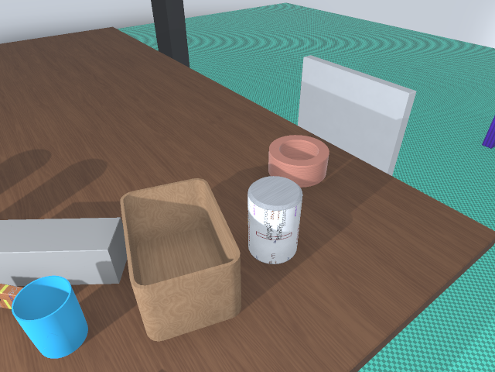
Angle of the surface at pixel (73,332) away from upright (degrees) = 2
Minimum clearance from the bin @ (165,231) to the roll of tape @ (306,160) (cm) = 18
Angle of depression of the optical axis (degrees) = 37
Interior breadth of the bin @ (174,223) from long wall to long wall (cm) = 11
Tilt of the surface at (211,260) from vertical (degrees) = 90
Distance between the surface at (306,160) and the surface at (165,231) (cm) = 28
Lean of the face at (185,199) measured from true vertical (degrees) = 0
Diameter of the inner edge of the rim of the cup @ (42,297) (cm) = 6
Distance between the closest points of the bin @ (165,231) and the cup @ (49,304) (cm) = 7
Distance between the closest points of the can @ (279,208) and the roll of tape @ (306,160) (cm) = 12
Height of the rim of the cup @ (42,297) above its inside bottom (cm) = 7
